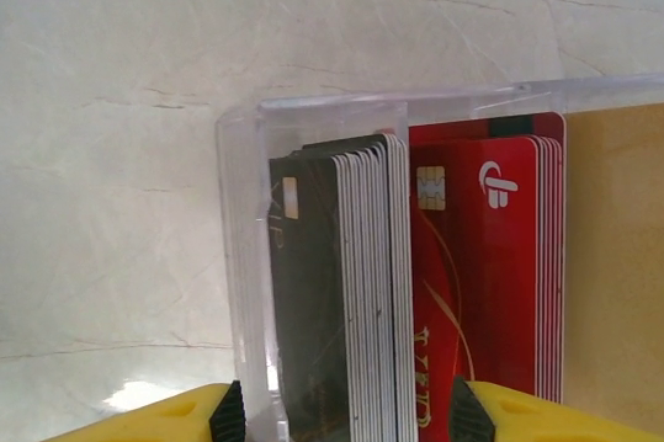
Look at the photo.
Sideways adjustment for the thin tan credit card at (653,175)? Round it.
About 6 cm right, I think.
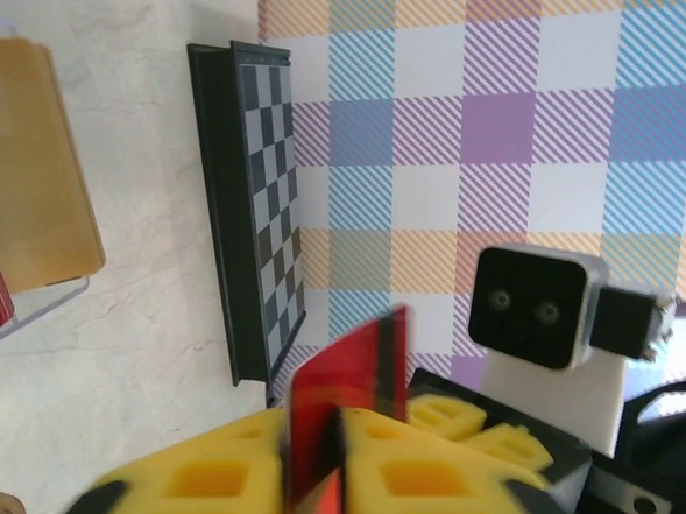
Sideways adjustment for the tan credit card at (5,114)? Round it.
About 10 cm left, I think.
